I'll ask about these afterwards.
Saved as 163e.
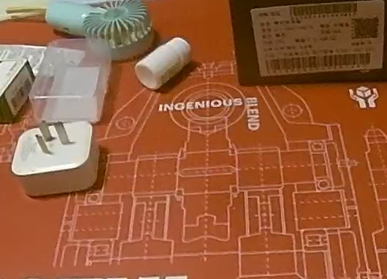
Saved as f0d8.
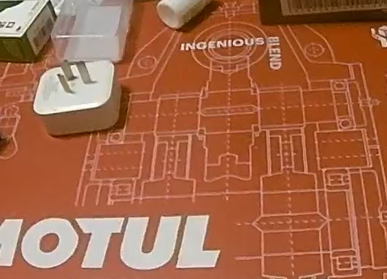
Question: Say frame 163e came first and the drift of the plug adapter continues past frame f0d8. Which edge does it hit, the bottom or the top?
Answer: the top

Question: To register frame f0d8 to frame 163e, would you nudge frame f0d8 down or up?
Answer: down

